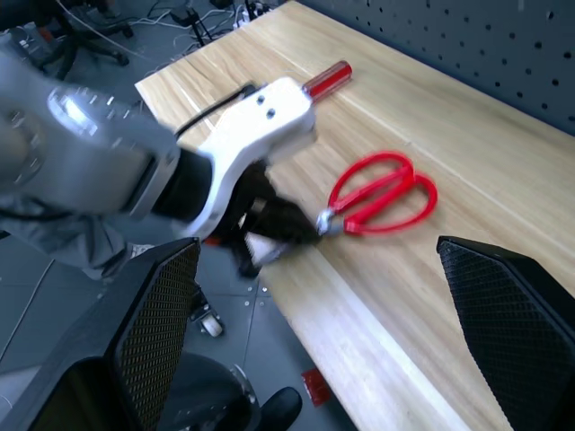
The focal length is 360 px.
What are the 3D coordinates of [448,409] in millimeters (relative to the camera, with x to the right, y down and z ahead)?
(102, 120, 216)

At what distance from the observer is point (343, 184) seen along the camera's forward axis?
32.7 cm

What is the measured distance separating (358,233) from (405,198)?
5.3 cm

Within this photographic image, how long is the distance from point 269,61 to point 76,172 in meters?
0.380

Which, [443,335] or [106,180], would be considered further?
[443,335]

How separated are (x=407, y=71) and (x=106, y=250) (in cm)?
100.5

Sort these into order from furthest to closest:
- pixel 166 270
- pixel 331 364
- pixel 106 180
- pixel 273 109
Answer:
pixel 331 364 → pixel 273 109 → pixel 106 180 → pixel 166 270

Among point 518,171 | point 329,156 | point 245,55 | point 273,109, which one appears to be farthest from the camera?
point 245,55

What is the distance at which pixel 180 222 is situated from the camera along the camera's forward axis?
218 mm

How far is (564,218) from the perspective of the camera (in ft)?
0.866

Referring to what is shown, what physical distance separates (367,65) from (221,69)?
0.672 ft

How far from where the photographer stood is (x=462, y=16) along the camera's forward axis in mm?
322

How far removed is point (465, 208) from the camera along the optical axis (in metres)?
0.286

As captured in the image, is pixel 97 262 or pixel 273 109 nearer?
pixel 273 109

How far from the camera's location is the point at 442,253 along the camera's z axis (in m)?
0.102

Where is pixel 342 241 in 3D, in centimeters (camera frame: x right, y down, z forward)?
(5.0, 2.2, 29.6)

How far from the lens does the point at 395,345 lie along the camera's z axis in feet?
0.797

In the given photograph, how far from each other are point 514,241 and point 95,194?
0.282m

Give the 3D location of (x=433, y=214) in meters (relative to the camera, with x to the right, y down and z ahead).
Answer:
(0.124, -0.001, 0.290)

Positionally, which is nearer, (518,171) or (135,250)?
(518,171)

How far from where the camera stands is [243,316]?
100.7 cm

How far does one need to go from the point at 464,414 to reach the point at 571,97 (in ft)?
0.843

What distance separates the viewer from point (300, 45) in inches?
19.22
